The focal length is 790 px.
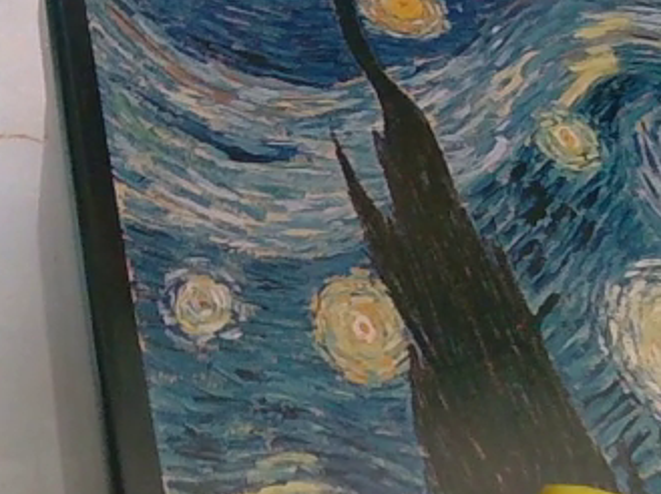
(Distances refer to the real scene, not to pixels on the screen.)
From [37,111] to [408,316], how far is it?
136 millimetres

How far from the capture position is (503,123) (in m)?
0.13

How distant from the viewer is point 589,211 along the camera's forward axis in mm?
125

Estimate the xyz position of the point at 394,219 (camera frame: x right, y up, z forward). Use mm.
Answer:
(9, 4, 112)

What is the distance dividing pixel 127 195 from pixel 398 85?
0.05m

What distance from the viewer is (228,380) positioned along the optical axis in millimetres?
91

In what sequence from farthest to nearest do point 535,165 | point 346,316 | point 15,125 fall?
1. point 15,125
2. point 535,165
3. point 346,316

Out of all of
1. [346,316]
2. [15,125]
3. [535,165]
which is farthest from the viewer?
[15,125]

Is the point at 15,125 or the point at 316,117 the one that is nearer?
the point at 316,117

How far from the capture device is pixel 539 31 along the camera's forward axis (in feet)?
0.46

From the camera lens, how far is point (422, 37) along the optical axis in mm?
130

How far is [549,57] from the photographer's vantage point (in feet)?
0.45

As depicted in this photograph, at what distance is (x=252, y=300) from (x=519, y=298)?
0.04 metres

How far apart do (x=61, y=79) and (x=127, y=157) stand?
0.051ft

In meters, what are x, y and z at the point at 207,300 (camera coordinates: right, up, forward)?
(-0.015, -0.006, 0.095)

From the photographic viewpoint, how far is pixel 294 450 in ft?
0.29

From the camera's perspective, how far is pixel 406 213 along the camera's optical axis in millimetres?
113

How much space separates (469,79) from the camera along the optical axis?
12.9cm

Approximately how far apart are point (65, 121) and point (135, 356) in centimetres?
3.4

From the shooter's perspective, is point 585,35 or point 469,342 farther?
point 585,35

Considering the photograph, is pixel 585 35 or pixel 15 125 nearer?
pixel 585 35

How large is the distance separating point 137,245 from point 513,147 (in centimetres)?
6.2

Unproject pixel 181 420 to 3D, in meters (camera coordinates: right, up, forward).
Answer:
(-0.017, -0.019, 0.087)
